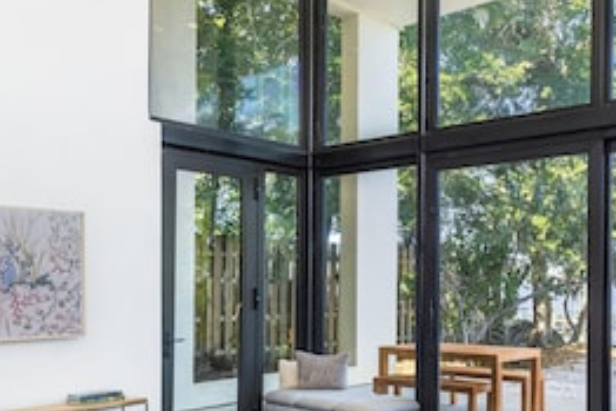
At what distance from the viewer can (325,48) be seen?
21.2ft

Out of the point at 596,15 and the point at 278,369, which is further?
the point at 278,369

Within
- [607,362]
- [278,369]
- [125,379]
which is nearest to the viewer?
[607,362]

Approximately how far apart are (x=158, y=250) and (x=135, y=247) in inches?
6.9

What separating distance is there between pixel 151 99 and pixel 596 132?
319cm

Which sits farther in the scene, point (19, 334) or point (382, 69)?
point (382, 69)

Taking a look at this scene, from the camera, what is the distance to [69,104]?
5034 millimetres

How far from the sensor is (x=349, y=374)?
6.04 meters

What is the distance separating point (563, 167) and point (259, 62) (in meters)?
2.82

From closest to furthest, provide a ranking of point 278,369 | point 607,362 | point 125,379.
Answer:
point 607,362, point 125,379, point 278,369

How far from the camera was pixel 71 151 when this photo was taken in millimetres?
5022

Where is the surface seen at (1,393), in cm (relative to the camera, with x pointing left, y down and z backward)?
(175, 114, -464)

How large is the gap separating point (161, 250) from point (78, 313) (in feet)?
2.46

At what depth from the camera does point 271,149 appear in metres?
6.20

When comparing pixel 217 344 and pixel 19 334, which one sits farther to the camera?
pixel 217 344

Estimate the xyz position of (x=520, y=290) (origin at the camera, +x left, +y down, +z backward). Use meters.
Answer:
(-1.53, 0.61, -4.83)

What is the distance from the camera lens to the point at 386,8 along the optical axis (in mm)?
6039

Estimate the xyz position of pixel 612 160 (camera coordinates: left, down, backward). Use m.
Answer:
(-2.00, -0.31, -4.33)

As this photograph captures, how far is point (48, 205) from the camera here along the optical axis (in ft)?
16.1

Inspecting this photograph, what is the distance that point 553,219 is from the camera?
466 cm

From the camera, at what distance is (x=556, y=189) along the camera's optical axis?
4.67m

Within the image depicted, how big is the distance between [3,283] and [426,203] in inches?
111

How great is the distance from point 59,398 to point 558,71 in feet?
12.8
